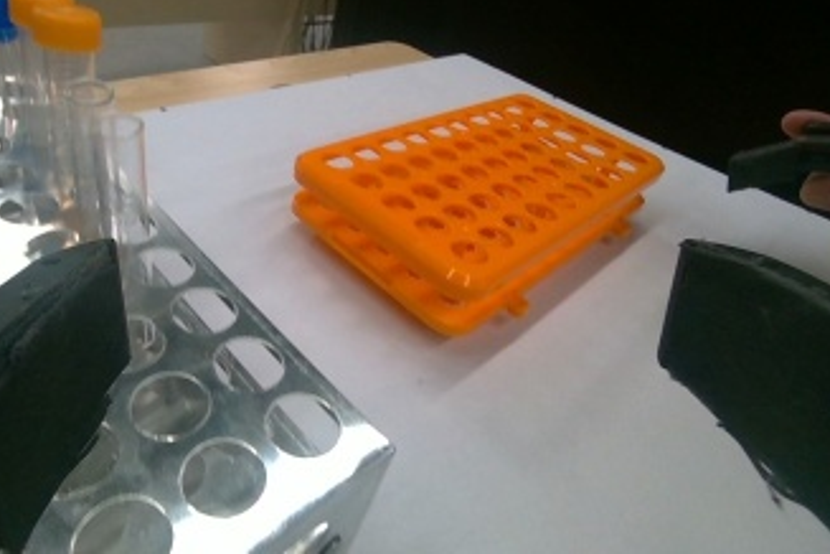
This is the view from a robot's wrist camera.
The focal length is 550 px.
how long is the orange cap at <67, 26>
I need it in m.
0.02 m
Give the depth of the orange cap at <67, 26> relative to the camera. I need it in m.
0.18 m
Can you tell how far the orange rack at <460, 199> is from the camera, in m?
0.29 m
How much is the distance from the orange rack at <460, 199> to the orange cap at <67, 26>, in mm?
194 mm
